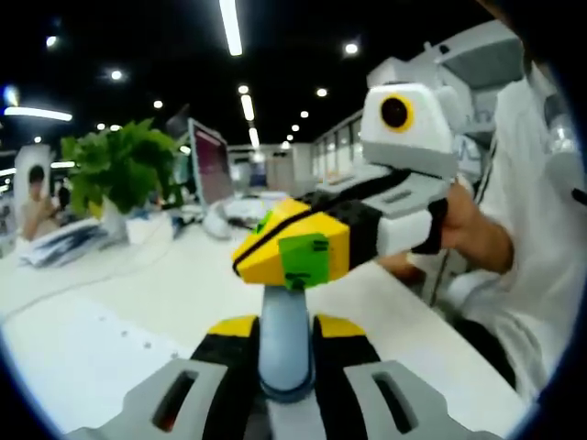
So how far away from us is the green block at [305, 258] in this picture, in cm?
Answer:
About 7.6 cm.
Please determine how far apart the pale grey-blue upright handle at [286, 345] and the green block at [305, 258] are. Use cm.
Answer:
It comes to 3.8 cm.
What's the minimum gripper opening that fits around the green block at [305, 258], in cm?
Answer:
The green block at [305, 258]: about 1.9 cm.
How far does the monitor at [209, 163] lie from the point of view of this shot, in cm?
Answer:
The monitor at [209, 163] sits about 48.9 cm away.
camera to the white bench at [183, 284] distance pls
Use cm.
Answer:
It's about 18.0 cm away.
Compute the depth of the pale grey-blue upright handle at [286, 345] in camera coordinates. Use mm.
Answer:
Close to 71 mm.
